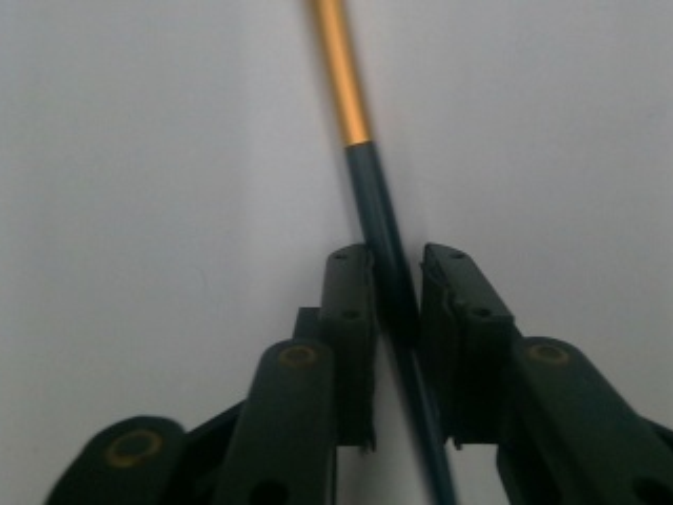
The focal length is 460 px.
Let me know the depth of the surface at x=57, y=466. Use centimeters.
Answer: Its depth is about 11.5 centimeters.
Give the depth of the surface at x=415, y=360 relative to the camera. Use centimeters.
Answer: I'd estimate 9.3 centimeters.
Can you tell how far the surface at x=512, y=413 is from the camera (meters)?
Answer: 0.063 meters from the camera.
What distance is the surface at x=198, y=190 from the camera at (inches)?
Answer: Its depth is about 4.3 inches.
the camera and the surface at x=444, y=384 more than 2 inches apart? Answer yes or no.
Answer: yes
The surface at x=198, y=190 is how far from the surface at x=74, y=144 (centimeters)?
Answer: Around 3.1 centimeters, point to point.
